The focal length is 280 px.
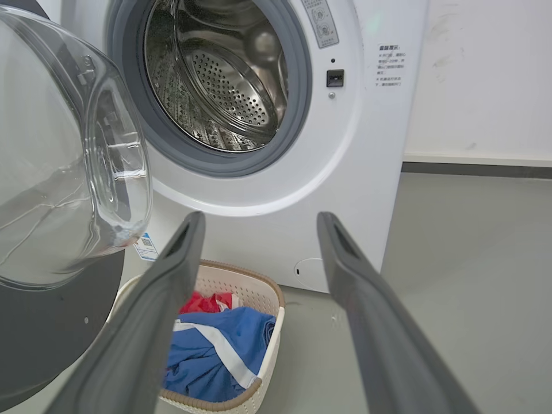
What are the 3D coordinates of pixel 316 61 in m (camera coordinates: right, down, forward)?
(0.053, -0.193, 0.377)

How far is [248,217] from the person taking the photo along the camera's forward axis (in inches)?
21.80

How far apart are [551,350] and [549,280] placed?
187mm

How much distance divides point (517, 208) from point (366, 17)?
0.83 metres

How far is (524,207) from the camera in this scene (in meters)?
0.85

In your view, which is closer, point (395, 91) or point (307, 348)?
point (395, 91)

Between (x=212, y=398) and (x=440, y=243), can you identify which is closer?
(x=212, y=398)

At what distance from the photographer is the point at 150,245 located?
70.8cm

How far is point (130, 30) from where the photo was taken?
42.8 cm

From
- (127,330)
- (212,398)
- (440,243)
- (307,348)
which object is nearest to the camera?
(127,330)

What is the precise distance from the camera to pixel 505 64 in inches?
30.99

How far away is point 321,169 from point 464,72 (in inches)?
25.98

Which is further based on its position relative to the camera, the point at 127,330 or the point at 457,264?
the point at 457,264

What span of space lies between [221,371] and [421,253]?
569 mm

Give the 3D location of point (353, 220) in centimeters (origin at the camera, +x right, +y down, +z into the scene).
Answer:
(13.1, 2.3, 49.7)

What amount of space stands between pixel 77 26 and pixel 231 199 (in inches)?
15.26

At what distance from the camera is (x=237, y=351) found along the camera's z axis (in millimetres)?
462

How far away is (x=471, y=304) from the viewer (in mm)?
631

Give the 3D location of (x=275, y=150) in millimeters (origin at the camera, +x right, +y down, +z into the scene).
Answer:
(-3, -94, 470)

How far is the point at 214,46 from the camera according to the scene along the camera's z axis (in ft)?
2.46

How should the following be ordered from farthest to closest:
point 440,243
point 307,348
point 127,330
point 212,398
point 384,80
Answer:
1. point 440,243
2. point 307,348
3. point 212,398
4. point 384,80
5. point 127,330

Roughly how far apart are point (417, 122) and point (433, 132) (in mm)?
64

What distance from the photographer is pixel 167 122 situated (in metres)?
0.56
